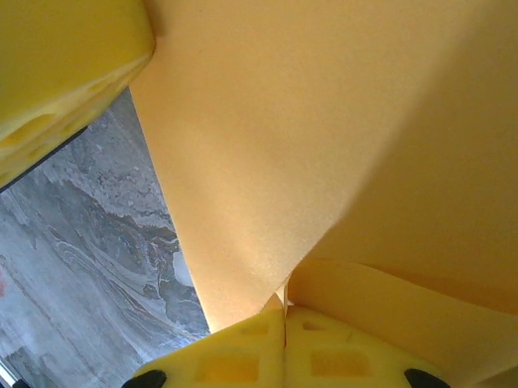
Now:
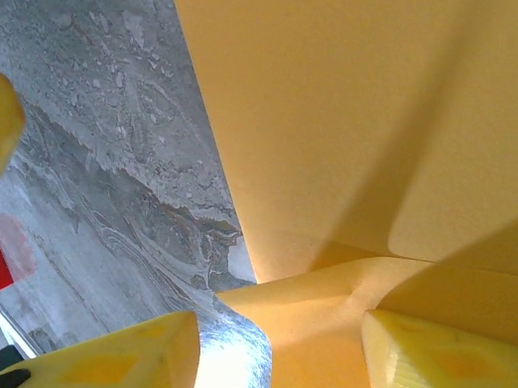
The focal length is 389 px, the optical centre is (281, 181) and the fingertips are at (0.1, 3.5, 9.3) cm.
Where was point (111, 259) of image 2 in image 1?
[69, 274]
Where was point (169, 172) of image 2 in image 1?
[110, 180]
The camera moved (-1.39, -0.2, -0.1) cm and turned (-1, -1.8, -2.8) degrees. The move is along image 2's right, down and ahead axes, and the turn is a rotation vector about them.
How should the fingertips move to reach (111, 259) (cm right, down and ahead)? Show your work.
Match in image 1: (69, 274)
Lens distortion: small
Without the rotation = (69, 274) rotated by (1, 1.8, 2.8) degrees = (81, 255)
Disparity in x = 81 − 111 = -30 px
Pixels from centre = 81 − 281 = -200 px
Depth = (focal length × move right − pixels from centre × move ahead) / disparity = (389 × (-1.39) − (-200) × (-0.1)) / (-30) = (-540.71 − 20) / (-30) = -560.71 / (-30) = 18.7 cm
Right of the camera = (x − centre x) × depth / focal length = (111 − 281) × 18.7 / 389 = -8.2 cm
Down from the camera = (y − centre y) × depth / focal length = (259 − 181) × 18.7 / 389 = 3.7 cm
Offset = (right, down, depth) − fingertips = (-8.2, 3.7, 18.7) − (0.1, 3.5, 9.3) = (-8.3, 0.2, 9.4) cm
Between the fingers? no
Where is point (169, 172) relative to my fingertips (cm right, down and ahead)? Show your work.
Match in image 1: (110, 180)
Lens distortion: small
Without the rotation = (110, 180) rotated by (1, 1.8, 2.8) degrees = (125, 165)
Disparity in x = 125 − 169 = -44 px
Pixels from centre = 125 − 281 = -156 px
Depth = (focal length × move right − pixels from centre × move ahead) / disparity = (389 × (-1.39) − (-156) × (-0.1)) / (-44) = (-540.71 − 15.6) / (-44) = -556.31 / (-44) = 12.6 cm
Right of the camera = (x − centre x) × depth / focal length = (169 − 281) × 12.6 / 389 = -3.6 cm
Down from the camera = (y − centre y) × depth / focal length = (172 − 181) × 12.6 / 389 = -0.3 cm
Offset = (right, down, depth) − fingertips = (-3.6, -0.3, 12.6) − (0.1, 3.5, 9.3) = (-3.7, -3.8, 3.3) cm
Between the fingers? no
